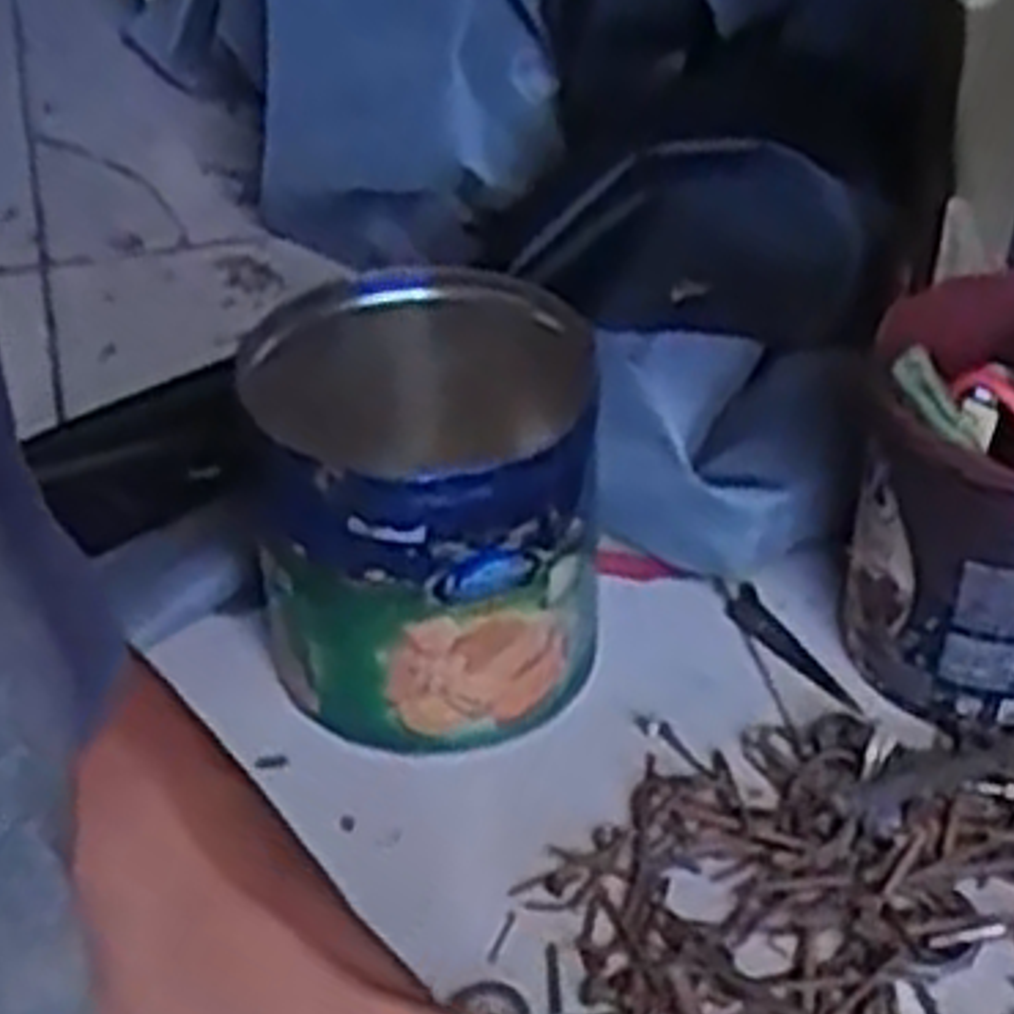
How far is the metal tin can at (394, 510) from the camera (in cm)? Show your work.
Opposite edges: (415, 268), (415, 753)
Actual span ≈ 20.9 cm
Span in pixels = 753 - 268 = 485 px
Focal length ≈ 1810 px
Distance = focal length * actual span / span in pixels = 1810 * 20.9 / 485 = 78.0 cm
